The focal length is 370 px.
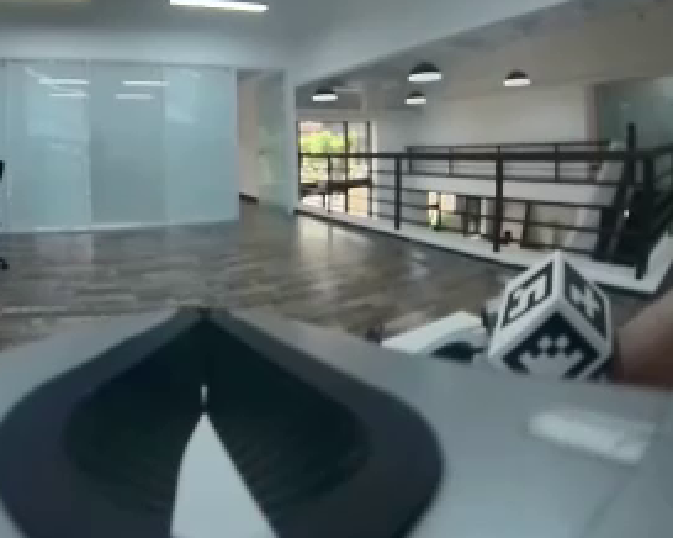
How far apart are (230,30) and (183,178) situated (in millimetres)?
2218

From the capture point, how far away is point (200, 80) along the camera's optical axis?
420.5 cm

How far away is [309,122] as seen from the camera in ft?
16.43

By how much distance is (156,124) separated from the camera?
4.01m

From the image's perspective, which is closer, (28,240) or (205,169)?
(28,240)

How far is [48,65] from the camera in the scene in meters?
2.96

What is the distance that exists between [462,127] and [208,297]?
4.00 m

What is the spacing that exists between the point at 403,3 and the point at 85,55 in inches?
149.25

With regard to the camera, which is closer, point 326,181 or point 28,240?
point 28,240

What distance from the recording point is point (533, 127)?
4466 mm

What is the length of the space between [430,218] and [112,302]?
12.380 feet

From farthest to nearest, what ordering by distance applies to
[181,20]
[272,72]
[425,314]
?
[272,72] → [181,20] → [425,314]

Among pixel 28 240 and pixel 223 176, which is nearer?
pixel 28 240

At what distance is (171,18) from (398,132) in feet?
11.71

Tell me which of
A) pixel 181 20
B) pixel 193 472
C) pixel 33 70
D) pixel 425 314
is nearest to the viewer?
pixel 193 472

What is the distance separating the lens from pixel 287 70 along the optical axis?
490.1 centimetres

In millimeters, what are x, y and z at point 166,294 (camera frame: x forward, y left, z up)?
(2518, 1160, -236)

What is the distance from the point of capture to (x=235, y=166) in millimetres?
4849

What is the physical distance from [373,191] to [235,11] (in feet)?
10.36

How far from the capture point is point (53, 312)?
1953 mm

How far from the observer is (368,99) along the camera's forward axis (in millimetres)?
5132

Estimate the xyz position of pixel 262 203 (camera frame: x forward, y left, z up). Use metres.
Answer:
(5.618, 1.088, 0.964)

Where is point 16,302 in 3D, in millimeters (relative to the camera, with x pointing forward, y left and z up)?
(1932, 2020, -391)
